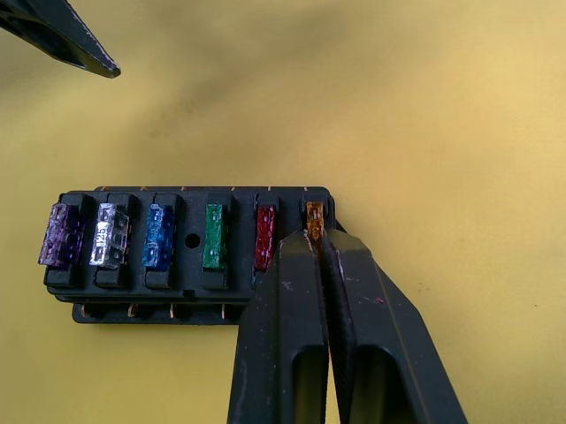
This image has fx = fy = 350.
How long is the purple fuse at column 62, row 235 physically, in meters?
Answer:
Somewhere around 0.022 meters.
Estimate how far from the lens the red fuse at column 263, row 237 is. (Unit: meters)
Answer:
Approximately 0.121 meters.
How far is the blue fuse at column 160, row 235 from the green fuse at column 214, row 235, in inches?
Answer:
About 0.7 inches.
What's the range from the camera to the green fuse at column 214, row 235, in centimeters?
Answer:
That's 11.8 centimeters.
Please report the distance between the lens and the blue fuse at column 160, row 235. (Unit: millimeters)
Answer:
Somewhere near 118 millimeters.
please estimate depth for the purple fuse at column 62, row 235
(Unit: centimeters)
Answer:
About 11.8 centimeters.
